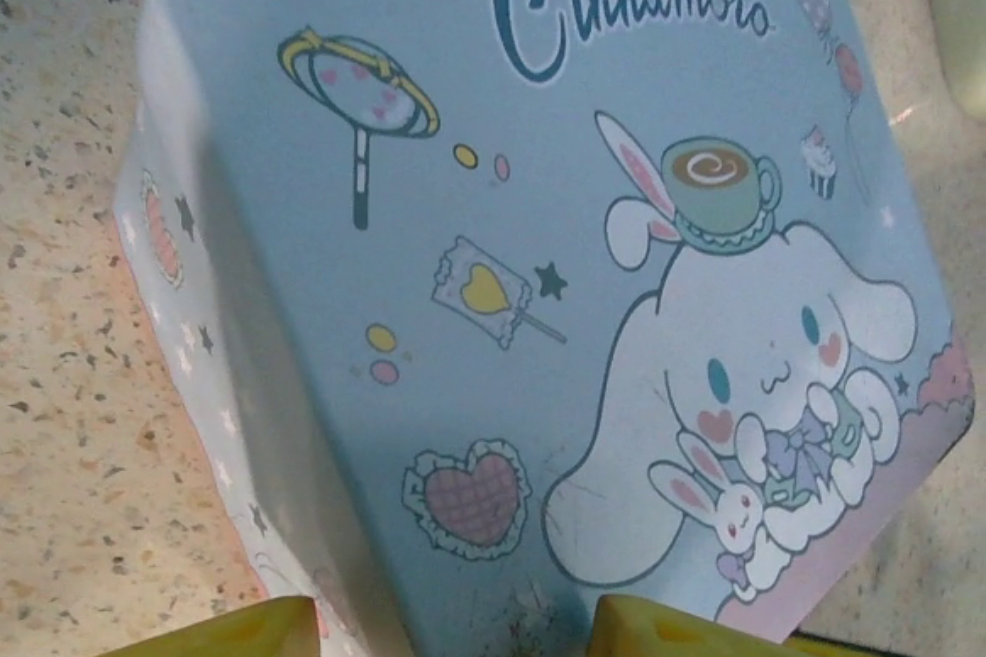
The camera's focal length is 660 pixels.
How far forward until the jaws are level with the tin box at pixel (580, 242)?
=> Roughly 3.4 centimeters ahead of the tips.
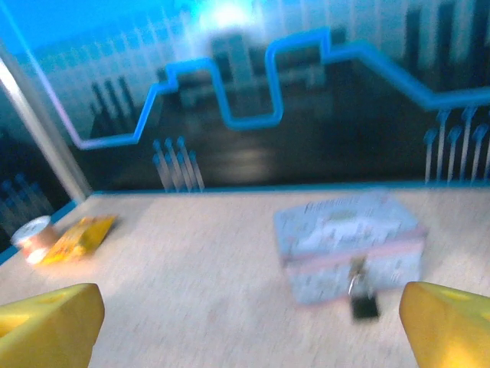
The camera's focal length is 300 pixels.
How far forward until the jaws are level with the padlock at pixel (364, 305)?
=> Roughly 18.7 centimeters ahead of the tips.
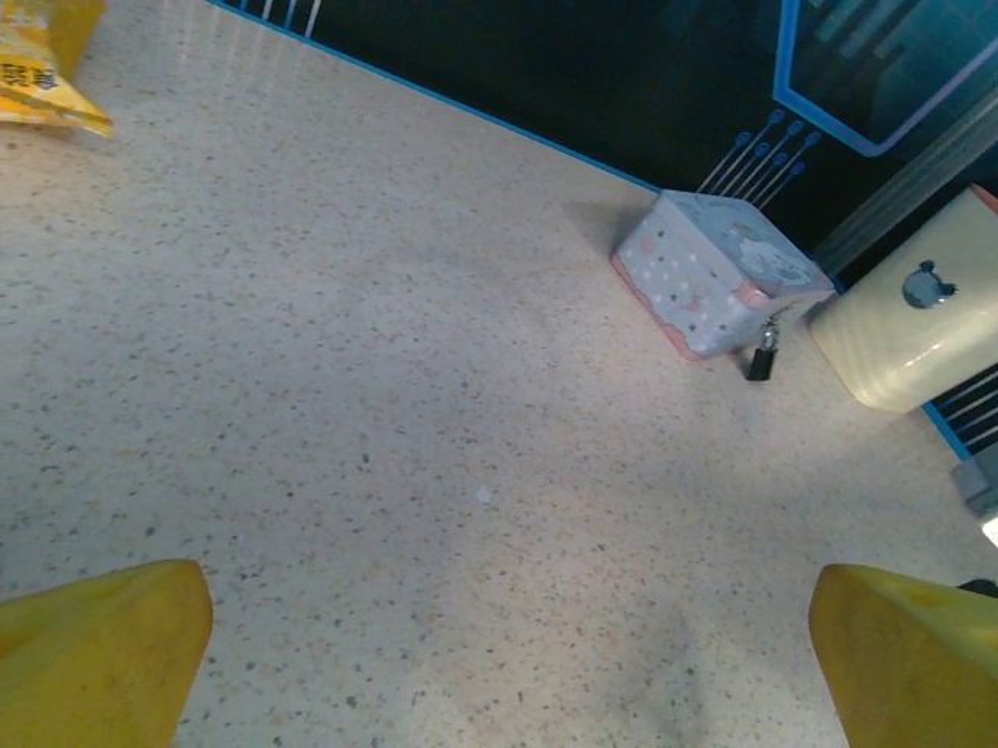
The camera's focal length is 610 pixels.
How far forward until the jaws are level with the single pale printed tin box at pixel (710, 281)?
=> Roughly 39.3 centimeters ahead of the tips.
